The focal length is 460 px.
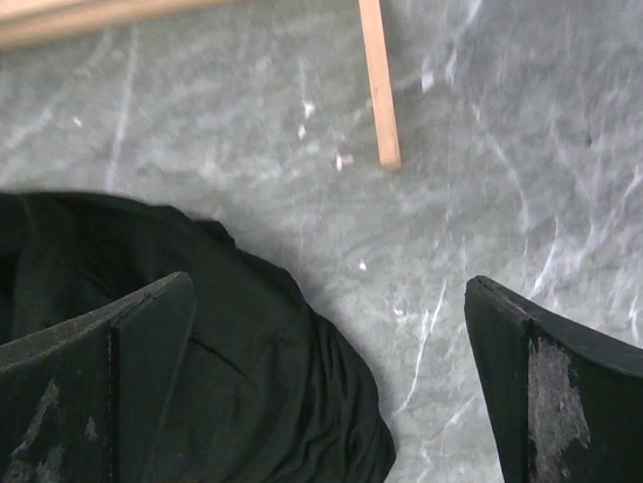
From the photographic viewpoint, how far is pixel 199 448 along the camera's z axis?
0.271 metres

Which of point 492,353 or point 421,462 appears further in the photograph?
point 421,462

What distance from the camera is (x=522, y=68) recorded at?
275 millimetres

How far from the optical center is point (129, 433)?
108 mm

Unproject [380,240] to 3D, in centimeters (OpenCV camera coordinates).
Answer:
(3.7, 0.0, 28.8)

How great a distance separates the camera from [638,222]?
0.261m

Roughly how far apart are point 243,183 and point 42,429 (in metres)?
0.236

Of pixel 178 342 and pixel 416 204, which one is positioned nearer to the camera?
pixel 178 342

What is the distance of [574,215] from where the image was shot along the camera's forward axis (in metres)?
0.268

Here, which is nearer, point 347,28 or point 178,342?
point 178,342

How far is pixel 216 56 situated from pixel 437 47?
147 mm

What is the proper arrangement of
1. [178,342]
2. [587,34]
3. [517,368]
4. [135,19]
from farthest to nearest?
[135,19] > [587,34] > [178,342] > [517,368]

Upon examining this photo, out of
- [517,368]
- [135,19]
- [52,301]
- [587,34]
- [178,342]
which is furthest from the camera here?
[135,19]

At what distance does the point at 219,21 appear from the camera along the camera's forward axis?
31.0 centimetres

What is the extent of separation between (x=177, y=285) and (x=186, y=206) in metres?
0.180

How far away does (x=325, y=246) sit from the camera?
29.4 cm

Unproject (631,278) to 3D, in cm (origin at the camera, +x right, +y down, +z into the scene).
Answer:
(18.4, 2.2, 26.1)

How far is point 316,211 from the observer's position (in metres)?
0.296

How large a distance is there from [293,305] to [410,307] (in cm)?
7.3

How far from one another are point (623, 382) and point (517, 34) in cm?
27.1

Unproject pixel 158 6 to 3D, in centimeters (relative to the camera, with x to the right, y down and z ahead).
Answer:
(-10.8, -15.6, 30.4)

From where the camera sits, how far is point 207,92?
0.311 meters

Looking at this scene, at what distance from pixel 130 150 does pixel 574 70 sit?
0.293 metres
